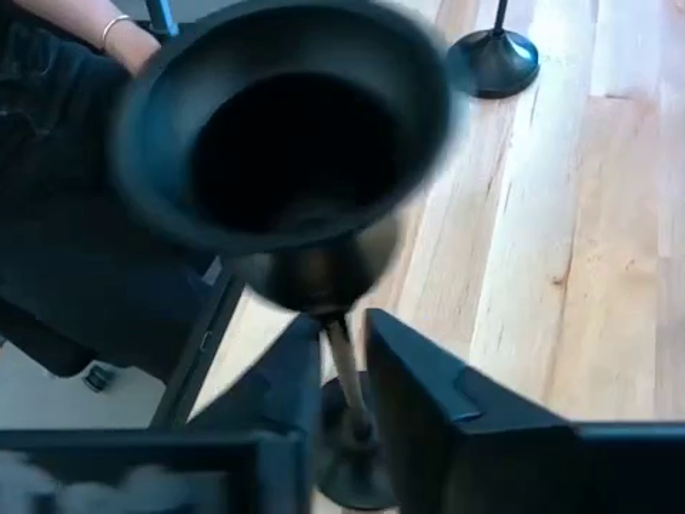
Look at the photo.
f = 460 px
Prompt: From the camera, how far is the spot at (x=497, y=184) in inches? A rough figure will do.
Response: Approx. 12 inches

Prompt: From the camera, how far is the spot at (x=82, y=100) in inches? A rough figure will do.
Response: Approx. 23 inches

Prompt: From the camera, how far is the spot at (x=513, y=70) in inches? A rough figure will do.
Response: Approx. 13 inches

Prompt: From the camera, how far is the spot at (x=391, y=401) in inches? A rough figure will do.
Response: Approx. 3 inches

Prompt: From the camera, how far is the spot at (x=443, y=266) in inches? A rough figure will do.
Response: Approx. 11 inches

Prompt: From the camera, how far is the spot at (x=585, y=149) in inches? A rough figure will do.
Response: Approx. 12 inches

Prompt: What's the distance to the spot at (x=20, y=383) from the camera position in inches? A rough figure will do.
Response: Approx. 46 inches

